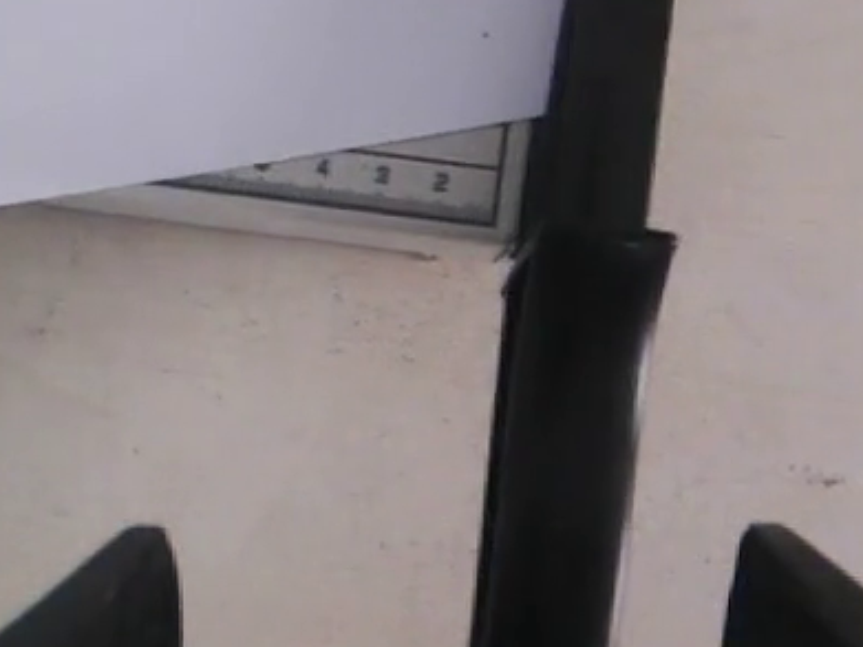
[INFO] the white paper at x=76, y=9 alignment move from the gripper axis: 64 millimetres left, 55 millimetres up
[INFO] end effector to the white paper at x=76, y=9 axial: 92 millimetres
